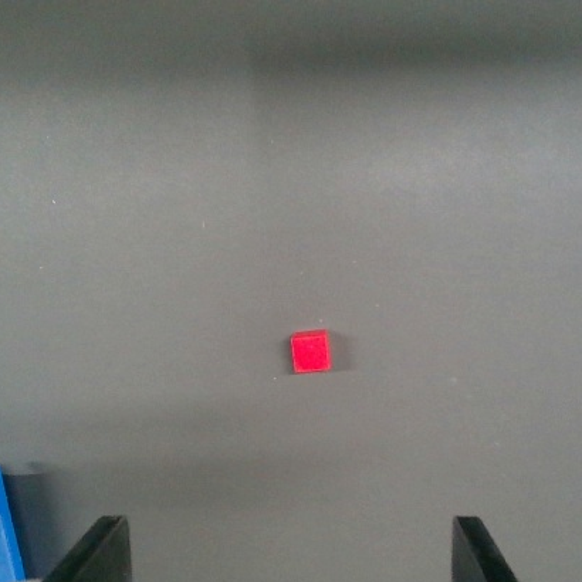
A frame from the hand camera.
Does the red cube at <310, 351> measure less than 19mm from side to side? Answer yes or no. no
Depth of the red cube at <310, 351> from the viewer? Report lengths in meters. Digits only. 0.55
